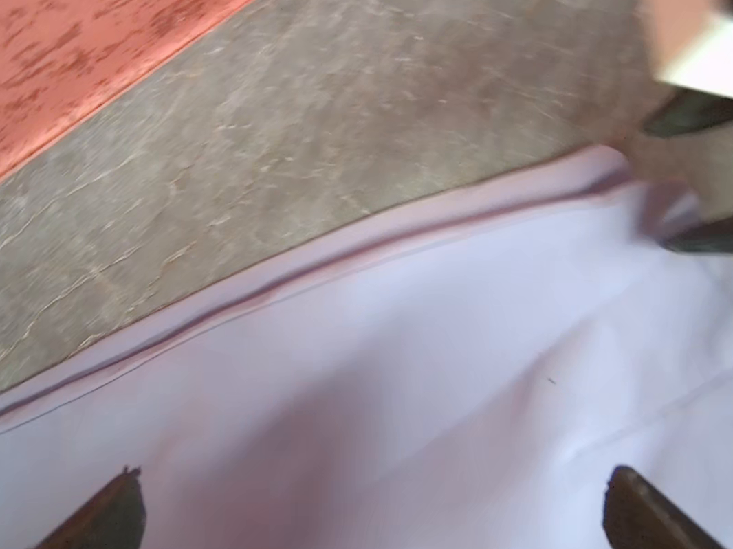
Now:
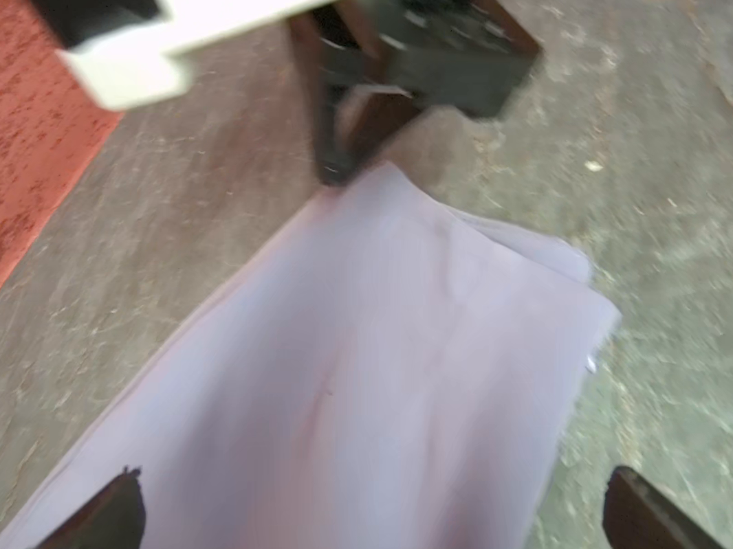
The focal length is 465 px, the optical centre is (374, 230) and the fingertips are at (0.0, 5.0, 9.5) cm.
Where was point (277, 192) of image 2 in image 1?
[498, 129]
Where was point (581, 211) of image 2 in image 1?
out of view
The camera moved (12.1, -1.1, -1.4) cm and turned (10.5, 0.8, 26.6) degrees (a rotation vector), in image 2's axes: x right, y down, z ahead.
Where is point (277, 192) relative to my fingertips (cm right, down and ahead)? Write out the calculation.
Match in image 1: (498, 129)
Lens distortion: small
With the camera's turn undone = (498, 129) rotated by (-10.5, -0.8, -26.6) degrees = (450, 172)
Disparity in x = 450 - 277 = 173 px
Pixels from centre = 450 - 374 = 76 px
Depth = (focal length * move right - pixels from centre * move ahead) / disparity = (465 * 12.1 - 76 * (-1.4)) / 173 = (5626.5 - (-106.4)) / 173 = 5732.9 / 173 = 33.1 cm
Right of the camera: about -6.9 cm
Down from the camera: about -2.5 cm
Offset = (right, down, depth) - fingertips = (-6.9, -2.5, 33.1) - (0.0, 5.0, 9.5) = (-6.9, -7.5, 23.6) cm
If I closed now, would that point be between the fingertips? no
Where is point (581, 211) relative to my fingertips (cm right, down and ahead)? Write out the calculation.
Match in image 1: out of view, so can't triangulate
Depth: about 23.2 cm
Right of the camera = (x - centre x) * depth / focal length = (581 - 374) * 23.2 / 465 = 10.3 cm
Down from the camera = (y - centre y) * depth / focal length = (211 - 230) * 23.2 / 465 = -0.9 cm
Offset = (right, down, depth) - fingertips = (10.3, -0.9, 23.2) - (0.0, 5.0, 9.5) = (10.3, -5.9, 13.7) cm
If I closed now, would that point be between the fingertips? no
